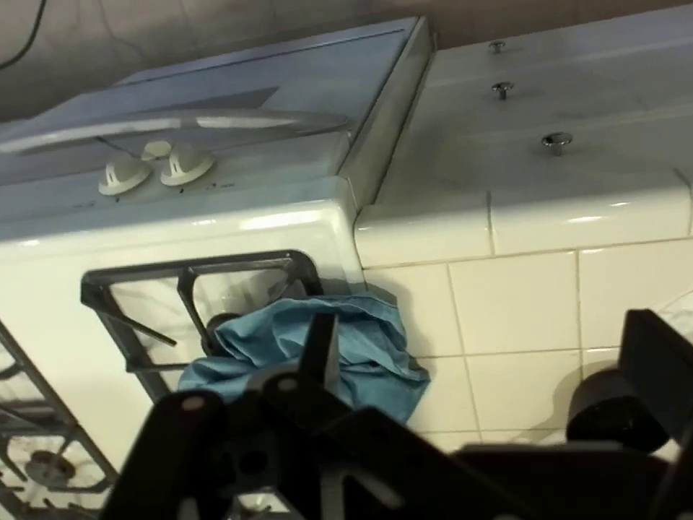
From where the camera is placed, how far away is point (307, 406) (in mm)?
108

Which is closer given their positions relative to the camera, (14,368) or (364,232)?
(364,232)

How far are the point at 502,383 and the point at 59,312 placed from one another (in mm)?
485

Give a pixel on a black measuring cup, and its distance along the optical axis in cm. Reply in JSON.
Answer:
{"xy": [597, 404], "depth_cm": 49.9}

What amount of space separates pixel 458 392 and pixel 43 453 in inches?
23.23

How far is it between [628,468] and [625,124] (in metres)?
0.533

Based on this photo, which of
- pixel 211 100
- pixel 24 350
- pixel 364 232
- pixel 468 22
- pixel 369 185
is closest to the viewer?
pixel 364 232

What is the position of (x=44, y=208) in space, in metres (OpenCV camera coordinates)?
(-0.322, -0.055, 0.594)

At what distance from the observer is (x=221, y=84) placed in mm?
880

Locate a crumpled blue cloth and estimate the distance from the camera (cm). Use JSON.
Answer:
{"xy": [367, 338], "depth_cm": 49.0}

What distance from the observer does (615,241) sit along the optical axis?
434mm

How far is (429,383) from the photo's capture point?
54.8cm

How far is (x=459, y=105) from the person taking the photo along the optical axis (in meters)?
0.712

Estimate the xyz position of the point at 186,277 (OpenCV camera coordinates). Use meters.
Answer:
(-0.154, 0.017, 0.526)

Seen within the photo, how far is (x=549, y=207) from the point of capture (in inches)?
17.20

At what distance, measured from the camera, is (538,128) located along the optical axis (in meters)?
0.578

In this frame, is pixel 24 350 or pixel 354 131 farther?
pixel 24 350

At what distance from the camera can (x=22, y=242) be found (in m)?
0.556

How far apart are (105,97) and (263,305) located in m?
0.618
